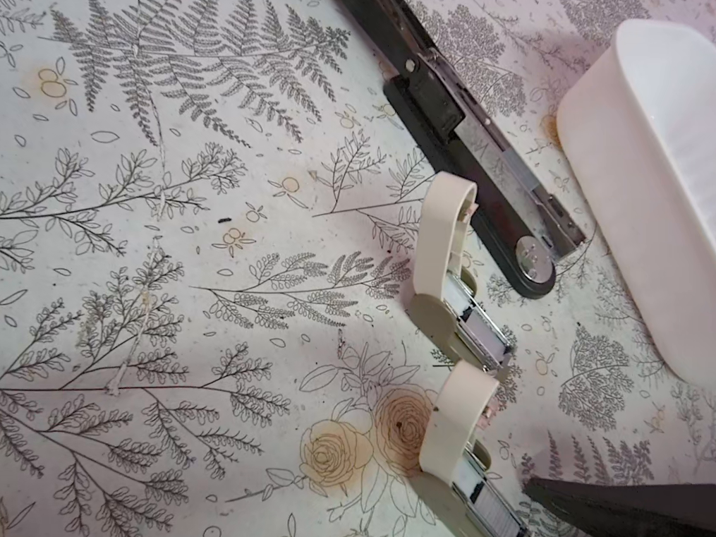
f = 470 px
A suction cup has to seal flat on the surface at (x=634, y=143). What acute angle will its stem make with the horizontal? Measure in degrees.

13

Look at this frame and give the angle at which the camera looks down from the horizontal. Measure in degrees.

55

